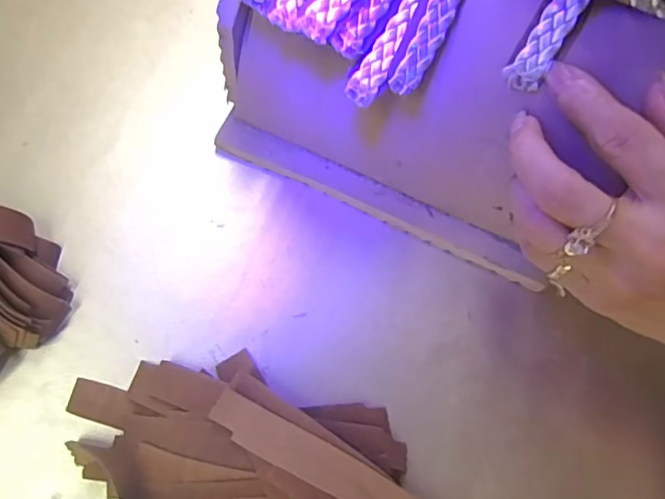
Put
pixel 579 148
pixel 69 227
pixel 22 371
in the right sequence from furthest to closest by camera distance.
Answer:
1. pixel 69 227
2. pixel 22 371
3. pixel 579 148

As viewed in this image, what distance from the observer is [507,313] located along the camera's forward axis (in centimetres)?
31.4

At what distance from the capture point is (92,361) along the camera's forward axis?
10.64 inches

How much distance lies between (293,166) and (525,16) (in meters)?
0.14

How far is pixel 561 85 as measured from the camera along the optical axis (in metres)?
0.23

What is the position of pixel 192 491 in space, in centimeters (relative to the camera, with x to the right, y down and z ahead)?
(-6.5, 11.1, 23.8)

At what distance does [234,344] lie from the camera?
285 millimetres

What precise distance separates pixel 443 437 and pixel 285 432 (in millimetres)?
90

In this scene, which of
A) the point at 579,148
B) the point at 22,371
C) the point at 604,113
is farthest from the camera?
the point at 22,371

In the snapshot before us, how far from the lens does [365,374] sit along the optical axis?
292mm

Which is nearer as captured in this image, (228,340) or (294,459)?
(294,459)

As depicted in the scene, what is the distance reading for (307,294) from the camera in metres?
0.30

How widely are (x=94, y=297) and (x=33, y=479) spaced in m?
0.10

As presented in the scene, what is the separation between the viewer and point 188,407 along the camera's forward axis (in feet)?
0.83

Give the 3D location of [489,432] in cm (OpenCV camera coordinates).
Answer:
(8.0, 9.6, 29.2)

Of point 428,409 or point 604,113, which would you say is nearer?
point 604,113

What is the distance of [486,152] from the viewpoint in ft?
0.86

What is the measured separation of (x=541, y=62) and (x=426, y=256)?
12.2cm

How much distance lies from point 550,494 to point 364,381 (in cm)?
10.7

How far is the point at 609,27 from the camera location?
23.4 centimetres

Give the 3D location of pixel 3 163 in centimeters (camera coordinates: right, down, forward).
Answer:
(-19.7, -5.1, 29.0)

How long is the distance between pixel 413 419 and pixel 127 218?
19.5cm

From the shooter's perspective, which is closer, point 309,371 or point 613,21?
point 613,21
